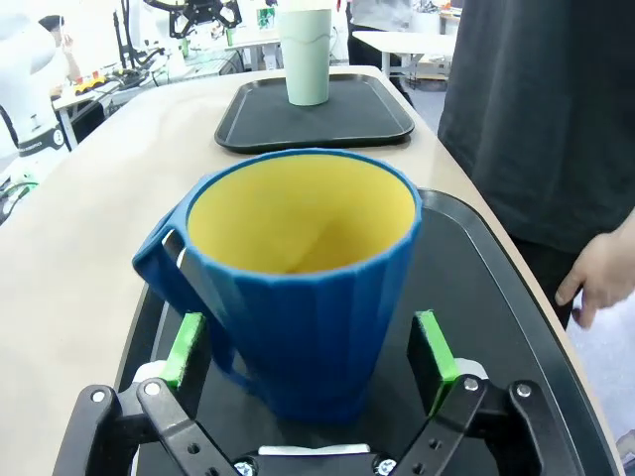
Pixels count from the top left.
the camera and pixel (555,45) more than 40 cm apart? No.
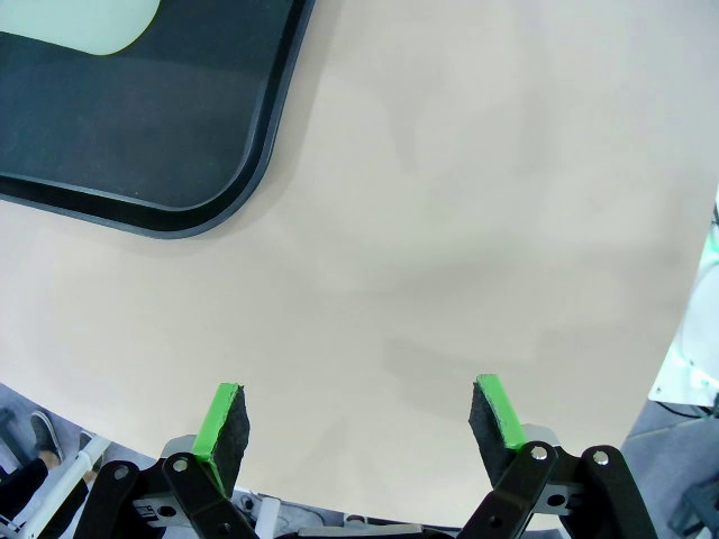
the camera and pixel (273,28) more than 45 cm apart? No.
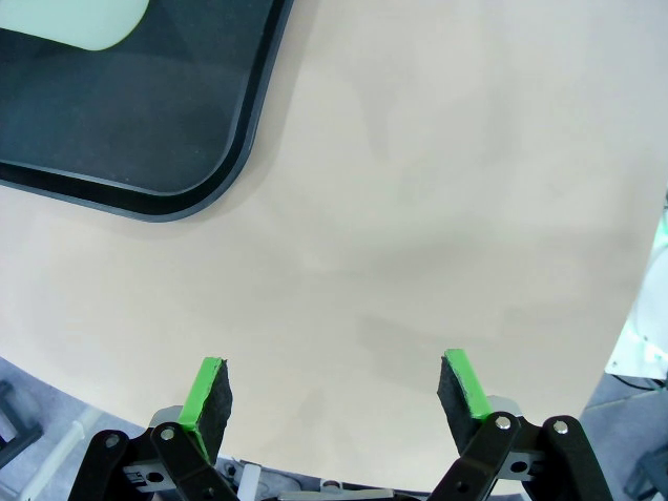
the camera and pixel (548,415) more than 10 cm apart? Yes.
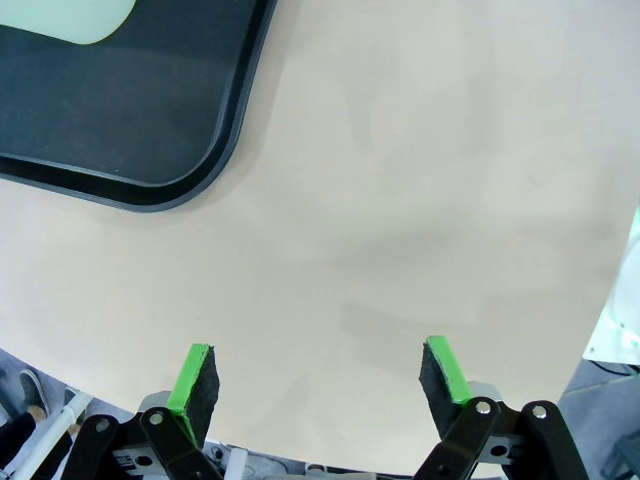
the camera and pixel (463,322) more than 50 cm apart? No.
